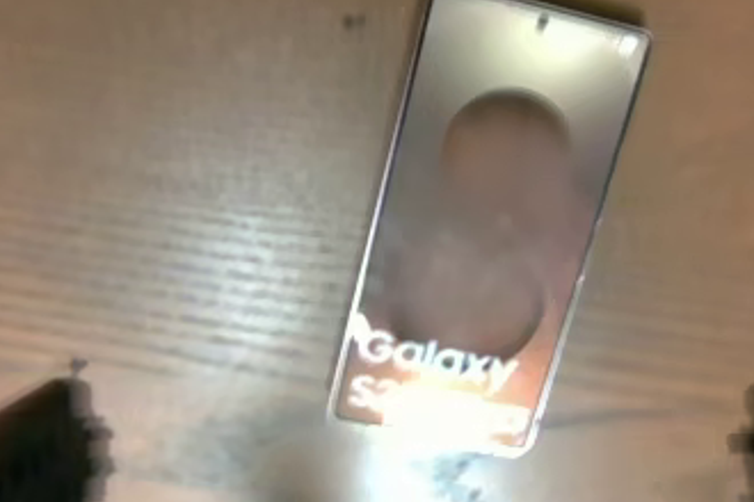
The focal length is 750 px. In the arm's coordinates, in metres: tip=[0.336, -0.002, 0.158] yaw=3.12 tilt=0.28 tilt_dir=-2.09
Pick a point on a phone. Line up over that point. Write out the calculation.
Phone: pixel (526, 67)
Where the gripper would land: (376, 157)
Error right in the image ≈ 0.049 m
Error up in the image ≈ 0.032 m
Image right, in the arm's axes = (cos(yaw), sin(yaw)) = (cos(3.12), sin(3.12)) = (-1.000, 0.022)
Image up, in the arm's axes = (-sin(yaw), cos(yaw)) = (-0.022, -1.000)
Move = error right × image right + error up × image up = 0.049 × (-1.000, 0.022) + 0.032 × (-0.022, -1.000) = (-0.050, -0.031) m
Target = tip + move = (0.336, -0.002) + (-0.050, -0.031) = (0.286, -0.033) m
Distance to move = √((-0.050)² + (-0.031)²) = 0.059 m
Already lined up (within 0.02 m)? 0.059 ≥ 0.02, so no
